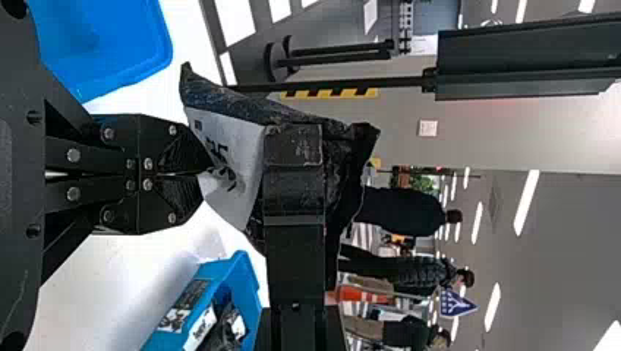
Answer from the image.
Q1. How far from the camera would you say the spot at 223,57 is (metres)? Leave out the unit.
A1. 1.84

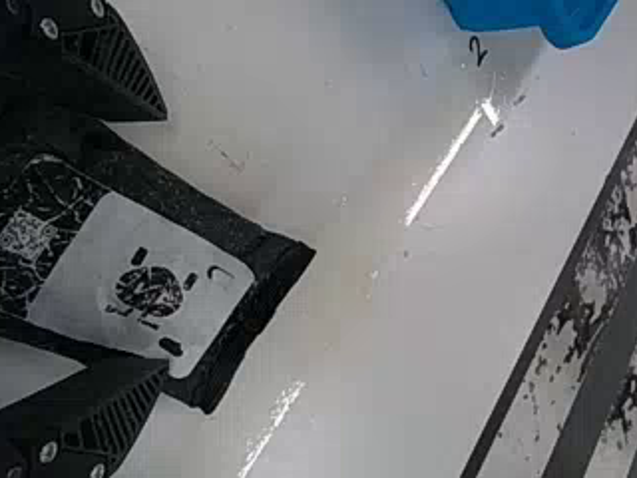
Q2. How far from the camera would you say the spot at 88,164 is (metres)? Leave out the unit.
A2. 0.16

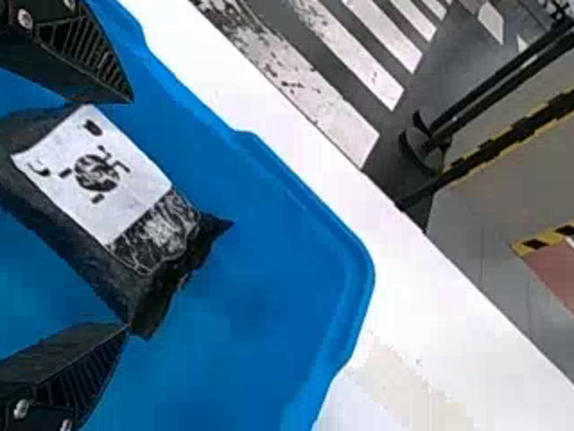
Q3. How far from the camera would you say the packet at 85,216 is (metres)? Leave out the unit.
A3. 0.19

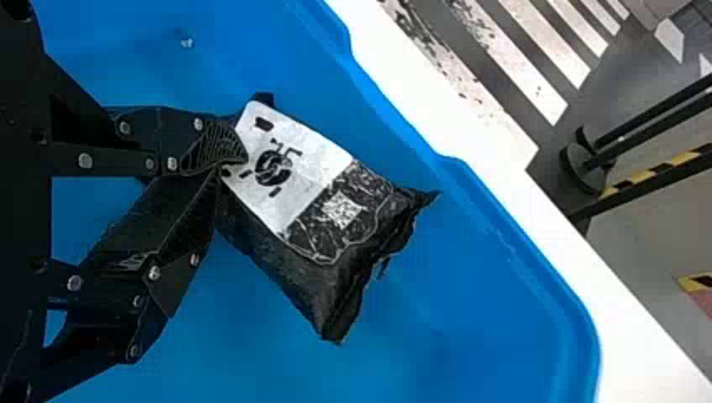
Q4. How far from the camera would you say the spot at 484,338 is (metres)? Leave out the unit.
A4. 0.20

